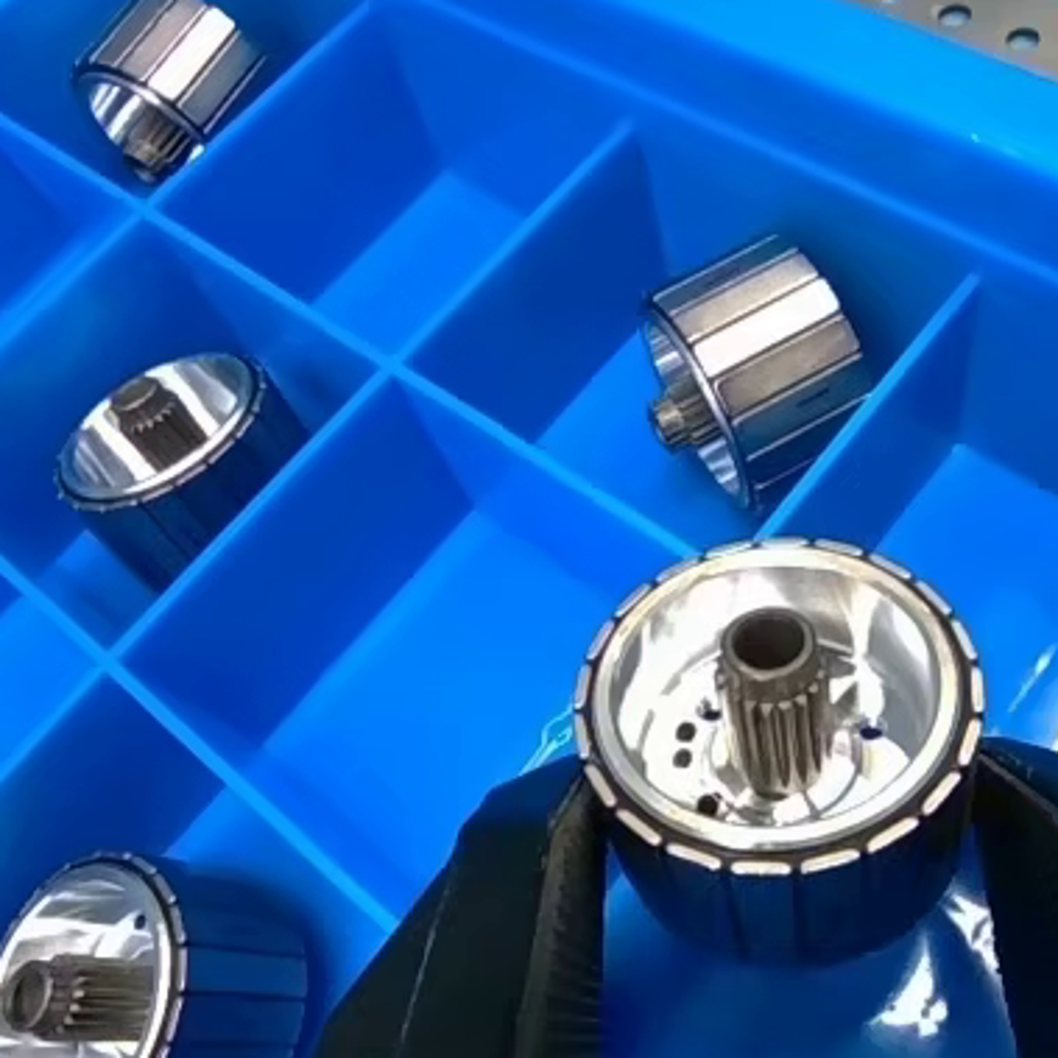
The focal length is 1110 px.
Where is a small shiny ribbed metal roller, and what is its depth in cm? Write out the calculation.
Pixel: (163, 79)
Opposite edges: (107, 135), (224, 18)
Size in pixels = sqrt((224 - 107)^2 + (135 - 18)^2) = 165 px
Physical size ≈ 3.0 cm
Depth = focal length * physical size / size in pixels = 1110 * 3.0 / 165 = 20.2 cm
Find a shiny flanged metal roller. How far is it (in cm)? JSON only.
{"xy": [783, 699], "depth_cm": 9.7}
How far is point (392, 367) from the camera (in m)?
0.144
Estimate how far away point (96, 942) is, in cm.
12.3
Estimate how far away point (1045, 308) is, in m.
0.127
